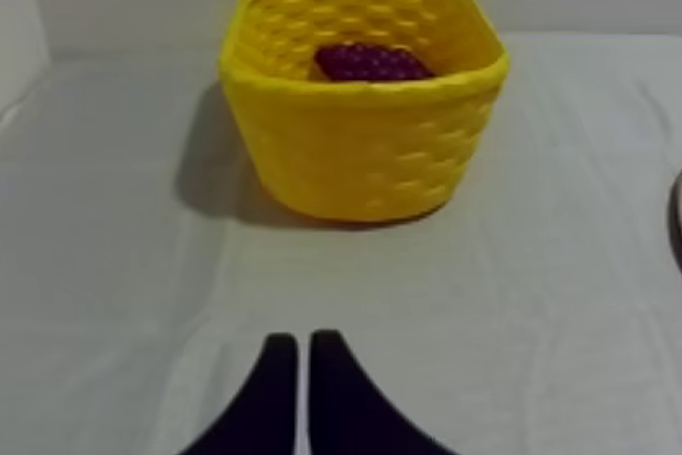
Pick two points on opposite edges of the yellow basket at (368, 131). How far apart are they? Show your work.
Physical size: about 17.4 cm
Edges: (224, 94), (499, 94)
Size in the image = 499 - 224 = 275 px
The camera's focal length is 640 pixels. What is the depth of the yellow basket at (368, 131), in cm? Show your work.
Depth = focal length * physical size / size in the image = 640 * 17.4 / 275 = 40.5 cm
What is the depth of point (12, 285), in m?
0.425
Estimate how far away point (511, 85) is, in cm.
57.5
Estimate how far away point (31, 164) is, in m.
0.552
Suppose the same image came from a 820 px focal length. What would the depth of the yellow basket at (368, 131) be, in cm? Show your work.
Depth = focal length * physical size / size in the image = 820 * 17.4 / 275 = 51.9 cm
